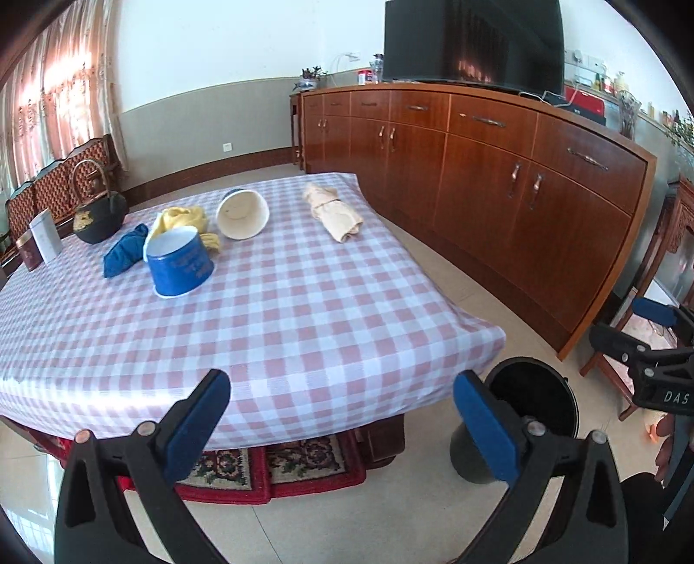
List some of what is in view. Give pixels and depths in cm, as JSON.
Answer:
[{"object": "tipped white cup", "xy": [243, 214], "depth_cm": 34.1}, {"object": "yellow cloth", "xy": [182, 217], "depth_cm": 31.2}, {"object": "blue paper cup", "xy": [180, 262], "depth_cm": 24.5}, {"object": "red rug", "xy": [269, 466], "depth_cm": 42.2}, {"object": "blue cloth", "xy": [123, 251], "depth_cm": 29.1}, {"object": "checked tablecloth", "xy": [282, 312], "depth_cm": 24.0}]

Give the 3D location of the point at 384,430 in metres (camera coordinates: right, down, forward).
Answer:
(0.075, 0.219, 0.390)

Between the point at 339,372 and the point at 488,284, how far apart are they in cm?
98.3

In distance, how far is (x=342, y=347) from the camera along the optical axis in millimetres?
207

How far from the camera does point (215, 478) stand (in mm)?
383

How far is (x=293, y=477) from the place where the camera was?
16.11 inches

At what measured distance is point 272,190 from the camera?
0.507 m

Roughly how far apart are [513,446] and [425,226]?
4.087ft

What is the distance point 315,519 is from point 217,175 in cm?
279.1

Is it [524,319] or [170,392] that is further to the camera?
[524,319]

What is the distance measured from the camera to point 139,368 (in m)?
0.183

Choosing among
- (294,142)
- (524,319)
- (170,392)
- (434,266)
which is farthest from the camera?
(294,142)

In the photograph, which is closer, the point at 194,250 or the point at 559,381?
the point at 194,250

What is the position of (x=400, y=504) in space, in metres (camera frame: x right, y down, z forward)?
(0.133, 0.453, 0.434)

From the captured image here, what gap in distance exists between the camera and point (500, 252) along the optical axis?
0.854 metres

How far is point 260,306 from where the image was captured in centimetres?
24.6

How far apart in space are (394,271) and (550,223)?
734 millimetres

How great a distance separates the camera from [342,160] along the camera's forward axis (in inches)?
63.78
